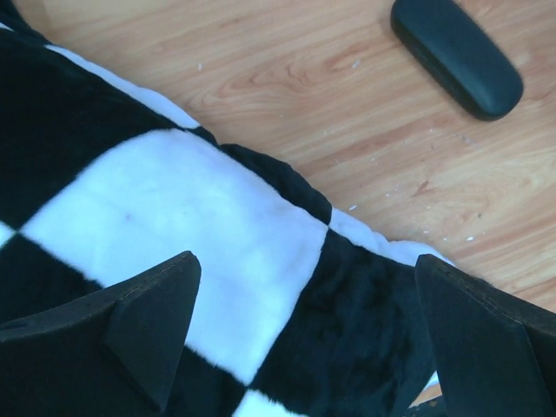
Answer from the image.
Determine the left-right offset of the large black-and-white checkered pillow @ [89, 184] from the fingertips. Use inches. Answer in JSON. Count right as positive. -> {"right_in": -4.9}
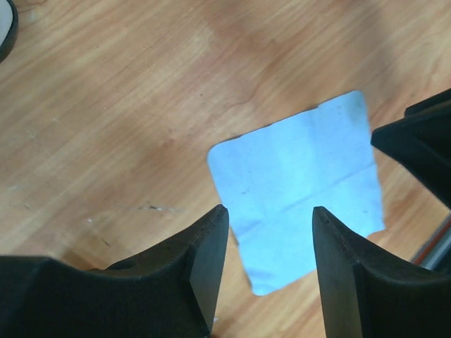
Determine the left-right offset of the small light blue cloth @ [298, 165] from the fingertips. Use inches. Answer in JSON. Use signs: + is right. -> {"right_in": 0.8}
